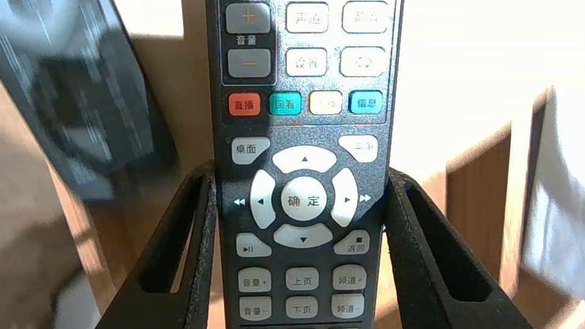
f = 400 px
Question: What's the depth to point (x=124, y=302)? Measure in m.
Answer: I'd estimate 0.077 m.

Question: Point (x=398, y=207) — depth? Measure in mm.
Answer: 113 mm, roughly.

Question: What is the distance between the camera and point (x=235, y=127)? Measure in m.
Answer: Somewhere near 0.113 m.

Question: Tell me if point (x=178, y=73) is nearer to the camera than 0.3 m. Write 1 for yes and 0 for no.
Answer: 1

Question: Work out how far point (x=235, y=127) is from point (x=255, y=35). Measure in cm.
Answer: 2.5 cm or so.

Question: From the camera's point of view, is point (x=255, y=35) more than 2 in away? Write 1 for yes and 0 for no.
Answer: 1

